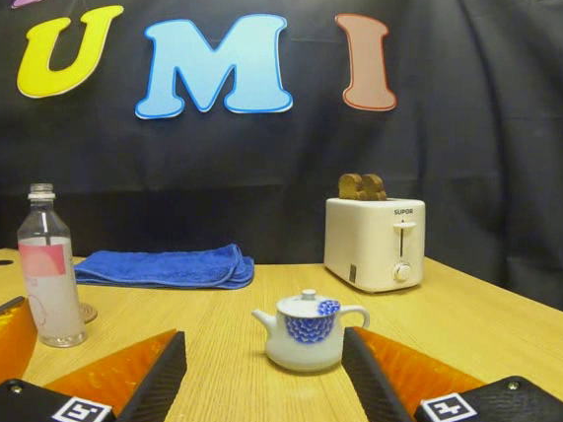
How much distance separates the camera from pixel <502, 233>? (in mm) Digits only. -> 628
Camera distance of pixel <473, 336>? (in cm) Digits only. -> 29.3
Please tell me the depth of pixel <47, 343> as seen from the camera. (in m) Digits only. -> 0.244
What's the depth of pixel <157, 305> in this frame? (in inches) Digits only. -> 16.6
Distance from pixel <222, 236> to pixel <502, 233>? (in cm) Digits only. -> 66.6
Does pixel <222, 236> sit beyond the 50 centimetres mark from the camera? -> Yes
